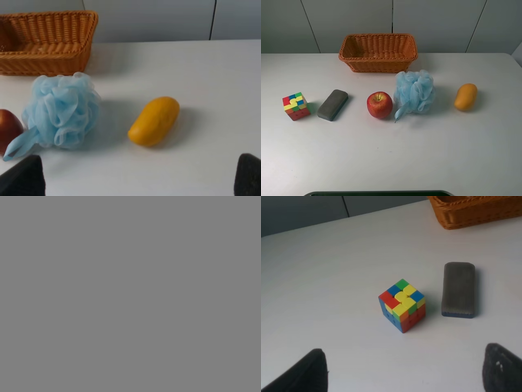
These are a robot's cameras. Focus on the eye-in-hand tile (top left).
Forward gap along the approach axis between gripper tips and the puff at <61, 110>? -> About 10.8in.
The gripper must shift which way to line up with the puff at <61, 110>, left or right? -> Left, I think.
